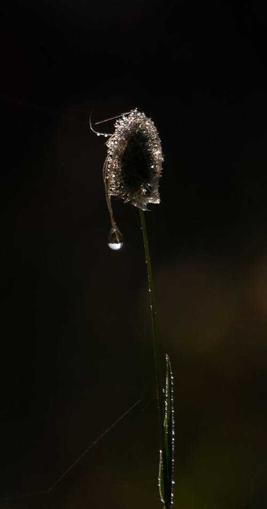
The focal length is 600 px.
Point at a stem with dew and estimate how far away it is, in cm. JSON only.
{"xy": [154, 336], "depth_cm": 9.6}
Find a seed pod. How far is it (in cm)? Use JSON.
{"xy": [132, 166], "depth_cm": 11.5}
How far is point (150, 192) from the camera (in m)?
0.119
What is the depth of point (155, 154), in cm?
11.6
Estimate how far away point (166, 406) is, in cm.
9.8
